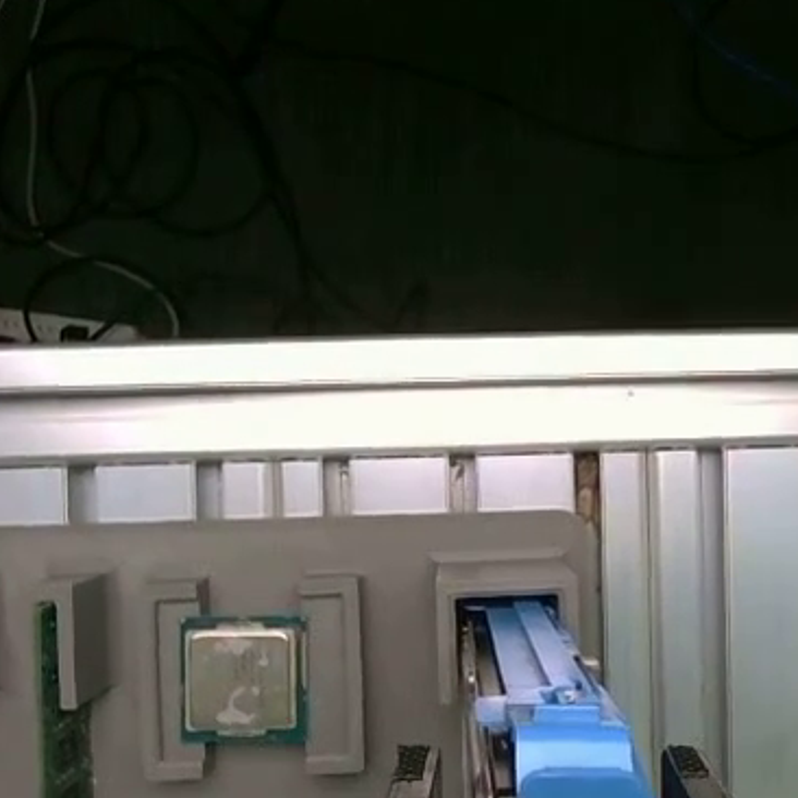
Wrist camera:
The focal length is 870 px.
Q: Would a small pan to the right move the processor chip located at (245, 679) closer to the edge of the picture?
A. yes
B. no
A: A
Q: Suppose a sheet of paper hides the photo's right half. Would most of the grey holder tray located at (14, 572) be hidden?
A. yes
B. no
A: B
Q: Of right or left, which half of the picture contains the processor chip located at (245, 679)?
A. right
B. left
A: B
